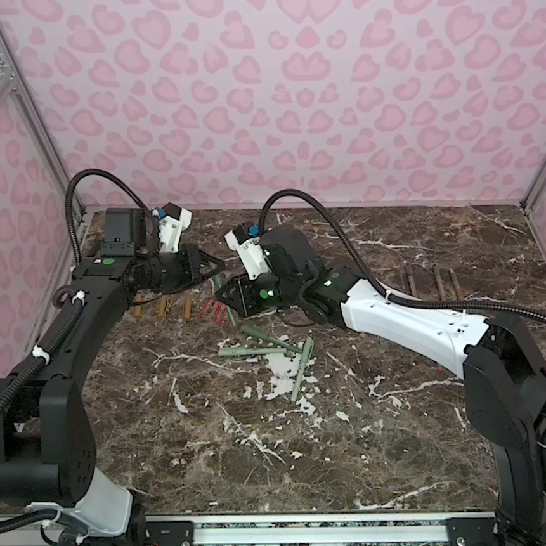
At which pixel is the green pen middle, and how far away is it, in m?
(260, 333), 0.996 m
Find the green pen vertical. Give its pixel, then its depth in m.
(308, 347), 0.969 m
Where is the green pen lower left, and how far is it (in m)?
(226, 351), 0.965 m
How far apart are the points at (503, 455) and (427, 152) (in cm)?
75.8
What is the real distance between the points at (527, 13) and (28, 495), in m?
1.08
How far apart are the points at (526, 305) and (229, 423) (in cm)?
68.3
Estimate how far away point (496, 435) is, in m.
0.53
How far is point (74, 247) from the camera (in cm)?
68.0
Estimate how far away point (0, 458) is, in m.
0.45
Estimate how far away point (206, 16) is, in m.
0.91
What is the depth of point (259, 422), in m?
0.88
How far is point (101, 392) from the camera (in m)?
0.92
